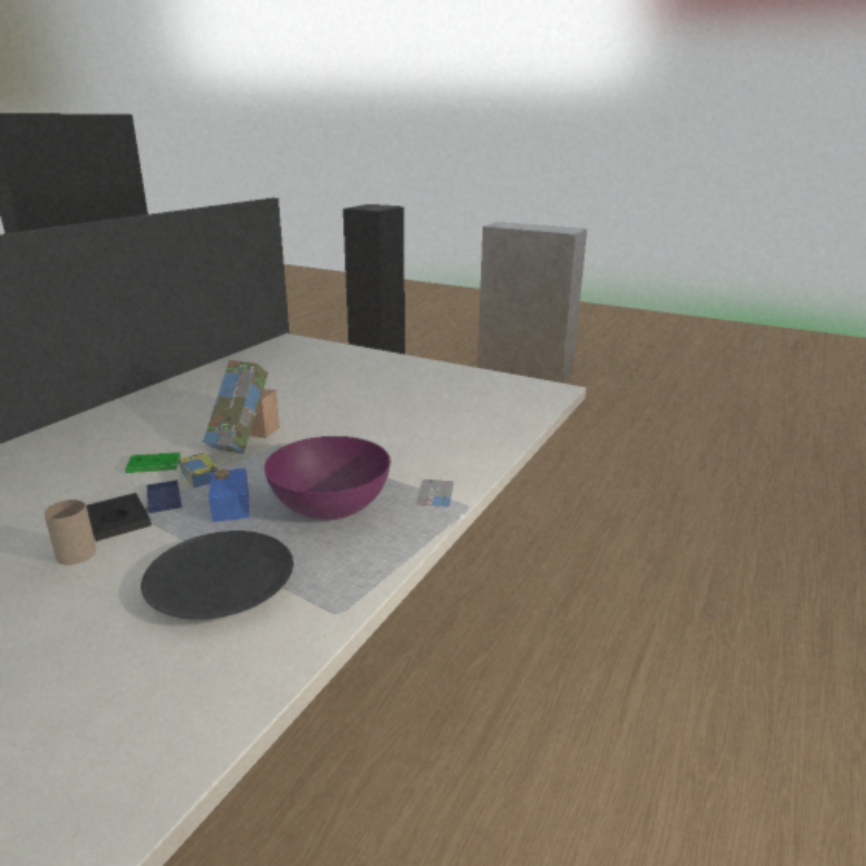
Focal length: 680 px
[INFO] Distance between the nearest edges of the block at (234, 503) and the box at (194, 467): 37 mm
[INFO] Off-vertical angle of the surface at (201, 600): 90 degrees
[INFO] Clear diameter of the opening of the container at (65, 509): 49 mm
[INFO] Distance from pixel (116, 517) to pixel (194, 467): 148 mm
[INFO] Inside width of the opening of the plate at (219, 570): 190 mm
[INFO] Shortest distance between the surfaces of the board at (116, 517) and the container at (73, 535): 9 mm
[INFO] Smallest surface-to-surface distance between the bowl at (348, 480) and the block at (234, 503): 38 mm
